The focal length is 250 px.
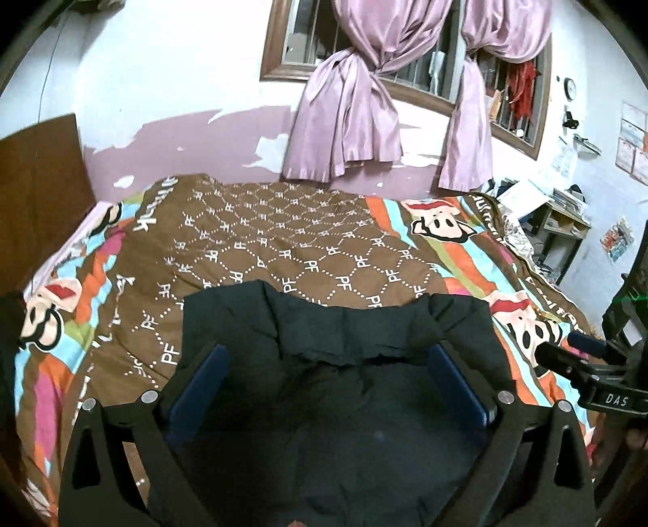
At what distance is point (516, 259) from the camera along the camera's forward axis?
0.82 metres

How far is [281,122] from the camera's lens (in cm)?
85.1

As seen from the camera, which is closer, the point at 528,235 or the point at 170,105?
the point at 170,105

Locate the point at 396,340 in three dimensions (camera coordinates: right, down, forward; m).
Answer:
(0.105, 0.100, 0.346)

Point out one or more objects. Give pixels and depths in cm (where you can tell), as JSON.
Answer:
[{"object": "brown bedspread", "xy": [283, 243], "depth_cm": 58.0}, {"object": "cluttered shelf", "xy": [563, 223]}, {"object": "dark garment", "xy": [335, 365], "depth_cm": 29.6}, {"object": "barred window", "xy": [405, 77]}]

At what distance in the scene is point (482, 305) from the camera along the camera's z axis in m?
0.40

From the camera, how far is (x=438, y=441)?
0.19 meters

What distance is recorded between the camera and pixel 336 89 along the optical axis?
2.445 feet

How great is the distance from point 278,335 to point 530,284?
3.076 feet

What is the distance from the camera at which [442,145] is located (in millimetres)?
1016

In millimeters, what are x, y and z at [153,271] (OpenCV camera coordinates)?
(-359, -1, 429)

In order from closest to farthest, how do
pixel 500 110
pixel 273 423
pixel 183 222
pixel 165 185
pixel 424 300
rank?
pixel 273 423 < pixel 424 300 < pixel 183 222 < pixel 165 185 < pixel 500 110

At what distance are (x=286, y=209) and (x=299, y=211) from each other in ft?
0.14

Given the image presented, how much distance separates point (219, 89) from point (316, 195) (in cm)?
59.3

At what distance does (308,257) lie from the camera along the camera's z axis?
52.9 centimetres

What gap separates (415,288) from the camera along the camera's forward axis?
48.6 cm

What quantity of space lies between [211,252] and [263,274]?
119 mm
